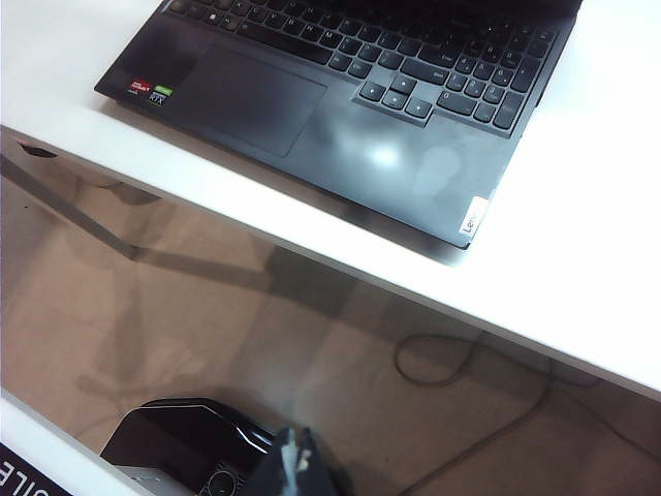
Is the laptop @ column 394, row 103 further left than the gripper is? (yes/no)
no

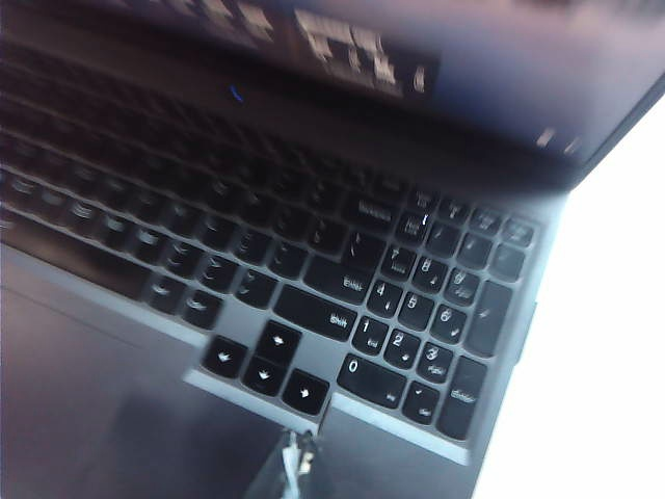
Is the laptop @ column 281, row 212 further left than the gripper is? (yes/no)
yes

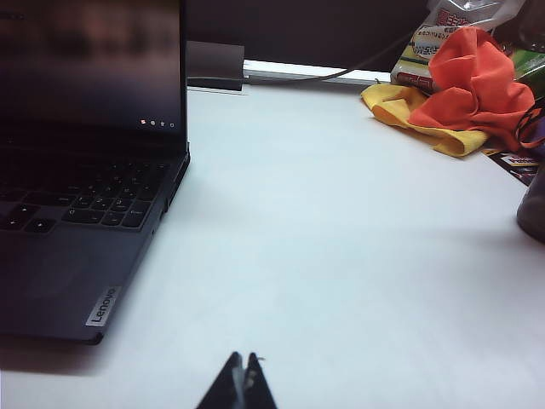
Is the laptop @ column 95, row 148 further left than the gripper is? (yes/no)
yes

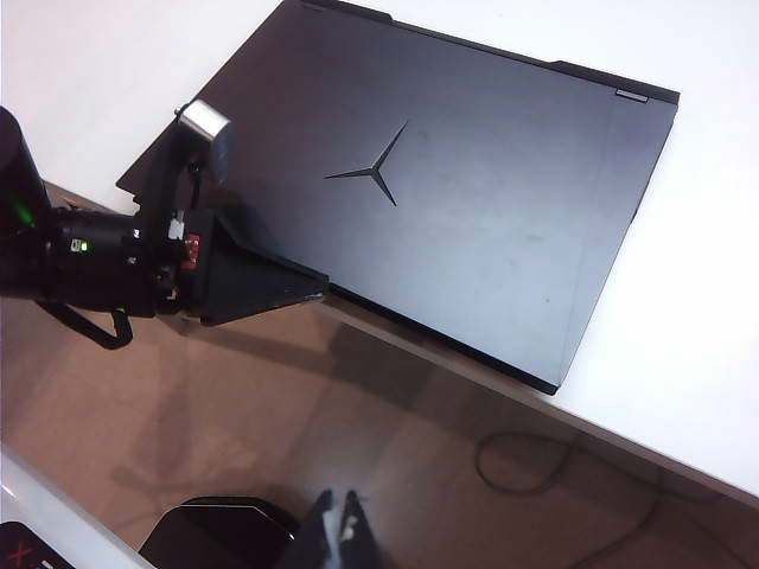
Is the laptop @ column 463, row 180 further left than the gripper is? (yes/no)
no

